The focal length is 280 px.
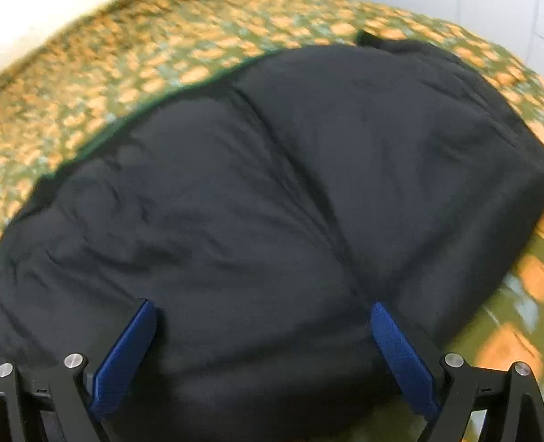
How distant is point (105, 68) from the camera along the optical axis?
2.042 ft

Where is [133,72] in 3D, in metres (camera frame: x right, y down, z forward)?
(-0.272, -0.297, 0.445)

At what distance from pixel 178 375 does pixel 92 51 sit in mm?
1260

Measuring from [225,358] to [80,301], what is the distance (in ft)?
0.30

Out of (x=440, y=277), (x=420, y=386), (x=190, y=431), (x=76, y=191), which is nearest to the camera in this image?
(x=420, y=386)

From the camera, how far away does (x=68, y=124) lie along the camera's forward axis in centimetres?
38.9

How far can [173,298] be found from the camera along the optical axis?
12.5 cm

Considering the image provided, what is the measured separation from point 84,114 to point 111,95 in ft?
0.20

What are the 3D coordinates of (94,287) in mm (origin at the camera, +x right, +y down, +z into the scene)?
(-99, 37, 129)

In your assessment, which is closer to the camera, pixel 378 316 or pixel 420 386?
pixel 420 386

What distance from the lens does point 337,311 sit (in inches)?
4.54

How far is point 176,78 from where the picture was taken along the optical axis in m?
0.39

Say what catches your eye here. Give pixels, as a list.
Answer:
- black padded jacket (264,175)

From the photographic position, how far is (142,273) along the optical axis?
5.29 inches

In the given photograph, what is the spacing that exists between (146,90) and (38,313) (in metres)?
0.38

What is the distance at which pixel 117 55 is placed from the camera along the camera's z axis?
69.4 cm

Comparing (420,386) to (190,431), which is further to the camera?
(190,431)

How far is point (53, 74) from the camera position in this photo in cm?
77.3
